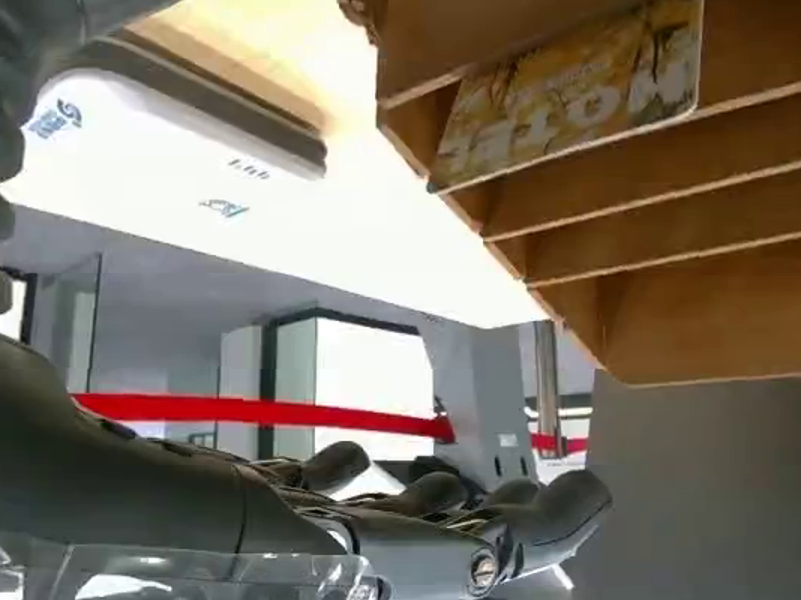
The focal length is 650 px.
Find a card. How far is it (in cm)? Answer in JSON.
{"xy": [576, 84], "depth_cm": 12.4}
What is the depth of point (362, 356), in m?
4.049
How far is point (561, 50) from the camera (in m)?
0.134
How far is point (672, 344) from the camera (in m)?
0.233
